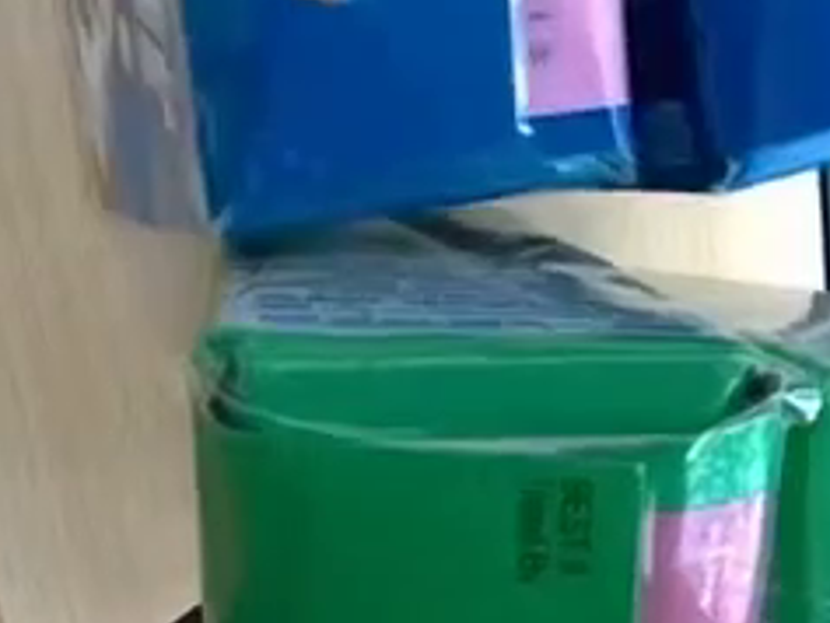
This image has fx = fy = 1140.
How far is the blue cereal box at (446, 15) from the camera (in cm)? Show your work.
True span ≈ 3.9 cm
Edges: (187, 32), (616, 5)
Span in pixels = √((616 − 187)² + (32 − 5)²) = 430 px
Depth = focal length × true span ÷ span in pixels = 1140 × 3.9 ÷ 430 = 10.3 cm
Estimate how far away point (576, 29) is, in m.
0.103
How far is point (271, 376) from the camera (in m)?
0.076
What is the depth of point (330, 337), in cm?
7.7
